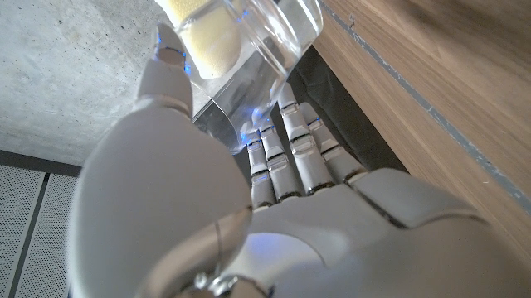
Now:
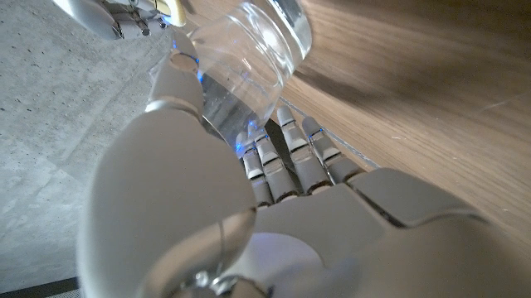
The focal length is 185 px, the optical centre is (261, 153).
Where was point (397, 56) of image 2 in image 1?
out of view
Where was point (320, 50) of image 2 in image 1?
out of view
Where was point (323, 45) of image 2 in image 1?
out of view
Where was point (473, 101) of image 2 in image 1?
out of view
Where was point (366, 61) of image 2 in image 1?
out of view
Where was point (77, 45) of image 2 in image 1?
out of view
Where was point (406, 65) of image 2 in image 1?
out of view
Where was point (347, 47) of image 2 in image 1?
out of view
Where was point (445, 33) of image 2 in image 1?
out of view
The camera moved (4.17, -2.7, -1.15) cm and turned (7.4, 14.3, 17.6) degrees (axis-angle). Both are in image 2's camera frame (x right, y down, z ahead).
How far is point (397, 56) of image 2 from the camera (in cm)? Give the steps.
Match in image 1: out of view, so can't triangulate
Depth by eye ≈ 10.5 cm
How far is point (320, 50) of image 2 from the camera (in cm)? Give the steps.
Match in image 1: out of view, so can't triangulate
Depth by eye ≈ 15.3 cm
